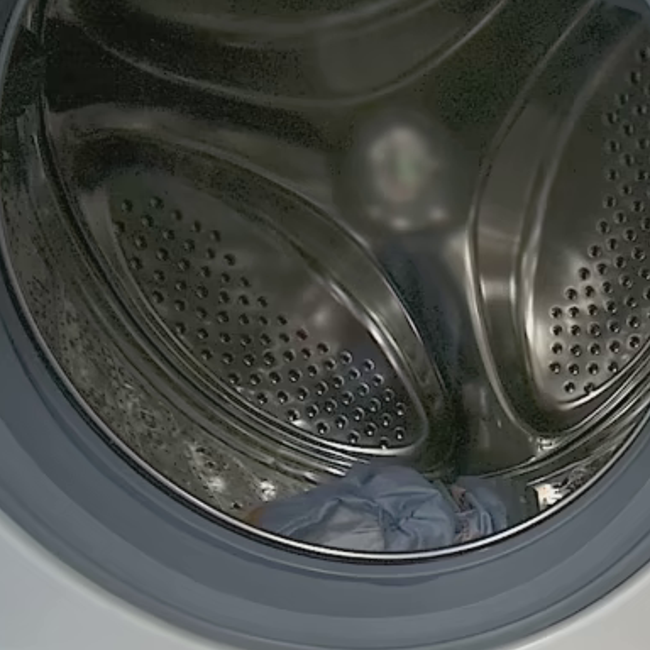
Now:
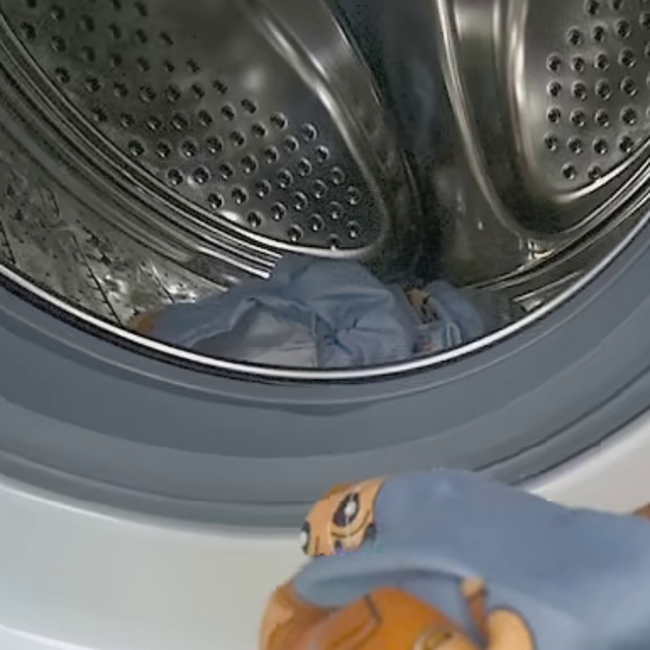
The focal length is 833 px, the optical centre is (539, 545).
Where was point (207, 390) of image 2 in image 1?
[309, 568]
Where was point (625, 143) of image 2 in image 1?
[611, 365]
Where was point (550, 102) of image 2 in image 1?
[553, 338]
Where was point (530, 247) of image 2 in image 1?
[539, 443]
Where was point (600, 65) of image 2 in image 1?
[590, 311]
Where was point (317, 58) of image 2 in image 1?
[373, 310]
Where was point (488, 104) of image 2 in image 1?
[505, 341]
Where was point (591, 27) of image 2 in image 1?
[582, 286]
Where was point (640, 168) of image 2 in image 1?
[624, 383]
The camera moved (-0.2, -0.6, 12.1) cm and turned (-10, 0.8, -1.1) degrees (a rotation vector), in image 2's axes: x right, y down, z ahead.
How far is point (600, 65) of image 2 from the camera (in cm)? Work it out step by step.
Match in image 1: (590, 311)
Lens distortion: too large to triangulate
Depth ≈ 49.2 cm
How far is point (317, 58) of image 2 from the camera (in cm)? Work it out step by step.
Match in image 1: (373, 310)
Lens distortion: too large to triangulate
Depth ≈ 47.4 cm
